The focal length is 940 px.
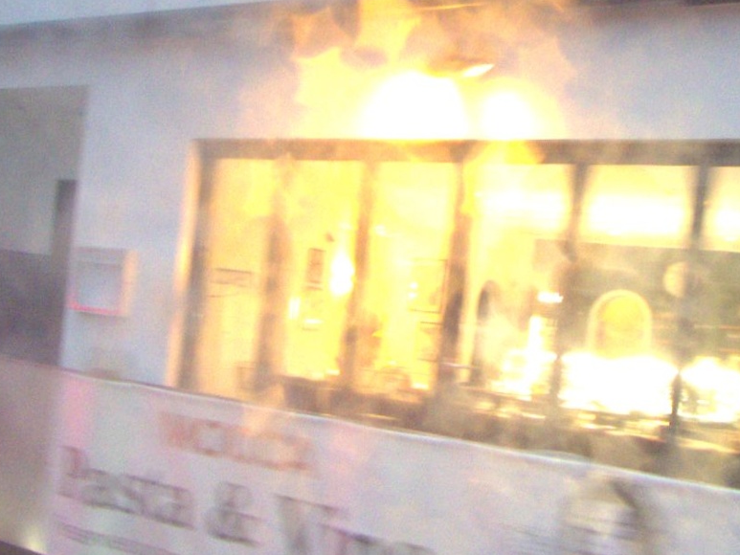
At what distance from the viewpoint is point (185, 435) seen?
3.72 m

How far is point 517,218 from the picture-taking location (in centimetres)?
1204

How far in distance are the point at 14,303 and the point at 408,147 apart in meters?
4.95

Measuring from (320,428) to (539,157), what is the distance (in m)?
2.79

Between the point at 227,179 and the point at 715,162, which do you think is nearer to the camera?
the point at 715,162

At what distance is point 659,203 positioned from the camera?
952cm

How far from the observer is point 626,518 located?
2.74 meters

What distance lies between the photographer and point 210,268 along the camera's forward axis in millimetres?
6916

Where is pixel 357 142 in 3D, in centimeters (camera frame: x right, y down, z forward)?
(-8, -83, 623)

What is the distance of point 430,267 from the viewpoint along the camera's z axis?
1343 centimetres

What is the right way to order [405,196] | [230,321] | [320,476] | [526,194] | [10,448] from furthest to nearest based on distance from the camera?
1. [405,196]
2. [526,194]
3. [230,321]
4. [10,448]
5. [320,476]

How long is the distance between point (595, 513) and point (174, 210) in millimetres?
4788

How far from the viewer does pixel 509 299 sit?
548 inches

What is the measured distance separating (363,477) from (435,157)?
3074 mm

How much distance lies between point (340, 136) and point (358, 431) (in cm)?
329

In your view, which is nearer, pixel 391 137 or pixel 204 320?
pixel 391 137

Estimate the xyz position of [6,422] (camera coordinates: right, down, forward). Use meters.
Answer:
(-1.66, 0.64, 4.31)

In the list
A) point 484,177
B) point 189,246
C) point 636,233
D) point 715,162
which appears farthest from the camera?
point 636,233

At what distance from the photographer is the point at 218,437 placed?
361 cm

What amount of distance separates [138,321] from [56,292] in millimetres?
2439

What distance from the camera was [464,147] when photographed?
19.1ft

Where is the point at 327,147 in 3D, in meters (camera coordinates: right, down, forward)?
(-0.28, -0.81, 6.33)

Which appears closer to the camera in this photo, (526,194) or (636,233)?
(526,194)
